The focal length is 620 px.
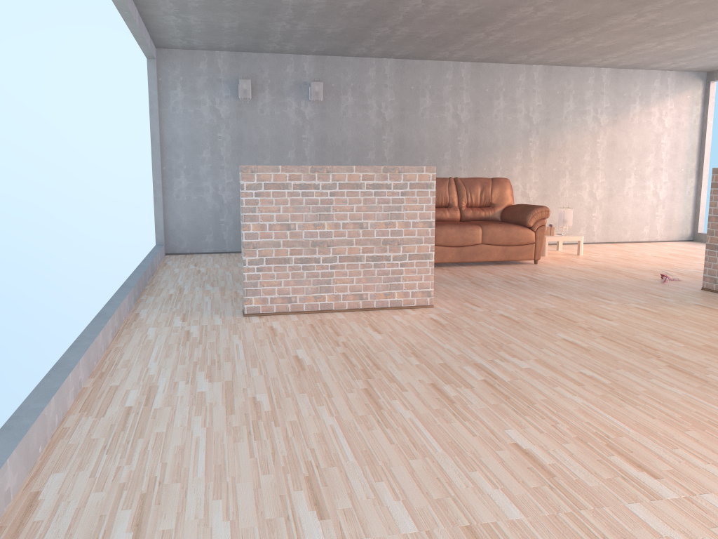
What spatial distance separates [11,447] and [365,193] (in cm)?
296

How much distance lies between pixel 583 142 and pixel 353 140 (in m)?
3.33

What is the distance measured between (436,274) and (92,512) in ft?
15.5

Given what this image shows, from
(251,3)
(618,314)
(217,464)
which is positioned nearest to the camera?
(217,464)

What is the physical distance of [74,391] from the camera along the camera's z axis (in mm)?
2783

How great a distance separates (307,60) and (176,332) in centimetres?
490

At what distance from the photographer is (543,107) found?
28.2 feet

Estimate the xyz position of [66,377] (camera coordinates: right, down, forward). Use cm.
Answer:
(-125, 46, 265)

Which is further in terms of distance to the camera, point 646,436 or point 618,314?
point 618,314

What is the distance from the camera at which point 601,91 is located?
8.74m

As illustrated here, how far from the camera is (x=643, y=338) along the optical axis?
383 cm

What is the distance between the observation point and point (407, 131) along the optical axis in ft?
26.9

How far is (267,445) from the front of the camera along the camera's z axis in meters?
2.32

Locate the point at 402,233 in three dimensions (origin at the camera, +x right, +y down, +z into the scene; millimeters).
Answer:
(323, -266, 4579)

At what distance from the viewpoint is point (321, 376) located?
311 cm

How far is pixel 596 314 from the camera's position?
4.51 metres

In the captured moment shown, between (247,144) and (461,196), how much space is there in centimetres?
273

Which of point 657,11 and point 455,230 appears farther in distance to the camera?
point 455,230

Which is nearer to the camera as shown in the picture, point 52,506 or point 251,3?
point 52,506

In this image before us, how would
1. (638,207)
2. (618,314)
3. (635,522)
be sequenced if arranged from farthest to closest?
(638,207) → (618,314) → (635,522)

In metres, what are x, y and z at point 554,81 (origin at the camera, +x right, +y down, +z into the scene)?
(2.70, -2.59, 8.56)

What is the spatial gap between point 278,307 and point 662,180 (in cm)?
709

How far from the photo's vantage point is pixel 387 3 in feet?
17.8
